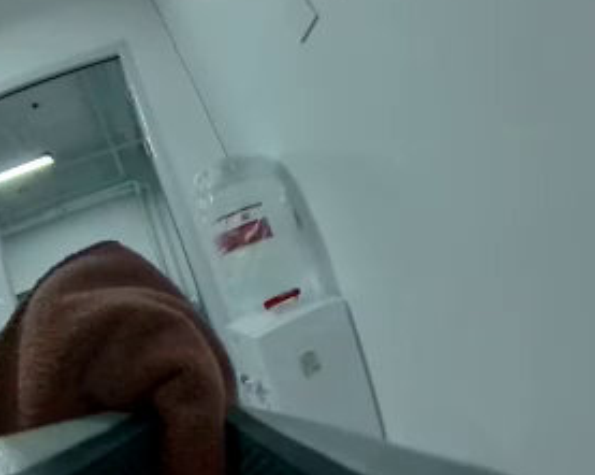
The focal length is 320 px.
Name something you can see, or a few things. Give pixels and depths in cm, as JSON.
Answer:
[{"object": "soft brown cloth", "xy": [106, 338], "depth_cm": 8.0}]

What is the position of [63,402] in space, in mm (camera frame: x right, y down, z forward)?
(-66, 51, 73)

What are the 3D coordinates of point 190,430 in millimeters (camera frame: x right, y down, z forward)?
(-30, 59, 86)

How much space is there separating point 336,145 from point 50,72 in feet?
5.327

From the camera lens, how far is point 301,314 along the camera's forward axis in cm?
84.8

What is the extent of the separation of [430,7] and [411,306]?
53.6 centimetres

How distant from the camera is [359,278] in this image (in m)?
0.834

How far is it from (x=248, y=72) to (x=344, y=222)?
54.8 centimetres

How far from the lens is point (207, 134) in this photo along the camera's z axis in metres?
1.428

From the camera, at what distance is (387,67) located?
0.530 m

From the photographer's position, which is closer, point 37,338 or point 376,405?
point 37,338

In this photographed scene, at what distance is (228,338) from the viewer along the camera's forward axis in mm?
989

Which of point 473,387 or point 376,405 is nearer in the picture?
point 473,387

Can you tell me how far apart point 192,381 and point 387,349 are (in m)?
0.802

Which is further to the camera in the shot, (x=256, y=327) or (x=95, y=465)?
(x=256, y=327)

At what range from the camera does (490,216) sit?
0.472m

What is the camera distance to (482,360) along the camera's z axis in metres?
0.555

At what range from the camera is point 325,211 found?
0.870 metres
